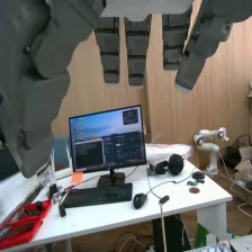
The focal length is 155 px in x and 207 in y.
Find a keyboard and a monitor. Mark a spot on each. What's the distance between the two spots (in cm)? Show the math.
Keyboard: pixel (97, 196), depth ≈ 96.2 cm
Monitor: pixel (107, 141), depth ≈ 111.5 cm
Gap across the image ≈ 25.2 cm
Depth gap = 111.5 - 96.2 = 15.3 cm
Distance = sqrt(gap across the image^2 + depth gap^2) = sqrt(25.2^2 + 15.3^2) = 29.5 cm
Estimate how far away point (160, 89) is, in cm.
263.5
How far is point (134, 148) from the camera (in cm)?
109.5
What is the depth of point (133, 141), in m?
1.097
